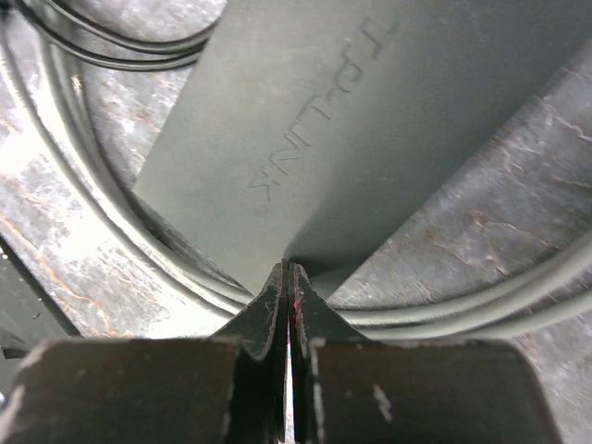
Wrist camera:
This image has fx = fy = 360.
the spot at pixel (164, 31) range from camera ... 162mm
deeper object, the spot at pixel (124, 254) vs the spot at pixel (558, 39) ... the spot at pixel (124, 254)
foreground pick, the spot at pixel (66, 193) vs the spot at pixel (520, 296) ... the spot at pixel (520, 296)
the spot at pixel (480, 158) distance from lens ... 141mm
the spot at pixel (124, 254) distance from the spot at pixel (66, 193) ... 50mm
